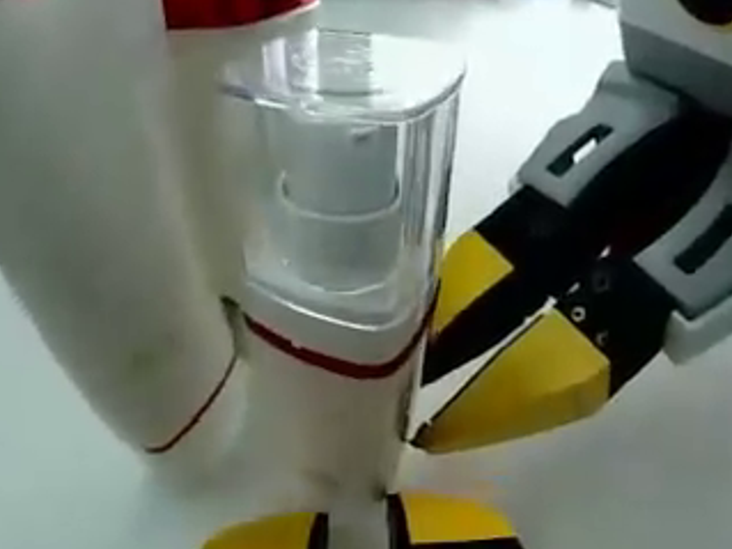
From the lens, the white tube at (53, 113) is about 56 mm away.
By my estimate, the short pump bottle at (340, 285) is 69 mm from the camera.
Between the spot at pixel (384, 237) and the spot at pixel (684, 318), the one closer to the camera is the spot at pixel (384, 237).
Looking through the camera, the spot at pixel (161, 221) is about 86 mm away.
